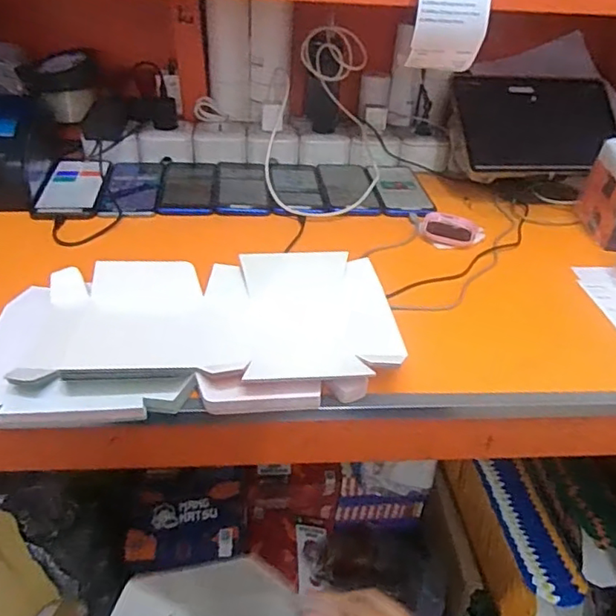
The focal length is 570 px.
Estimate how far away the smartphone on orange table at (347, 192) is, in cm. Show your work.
Edge pixels: (316, 167), (380, 212)
Actual size ≈ 11.4 cm
Apparent size = √((380 − 316)² + (212 − 167)²) = 78 px
Distance = focal length × actual size ÷ apparent size = 570 × 11.4 ÷ 78 = 83.3 cm
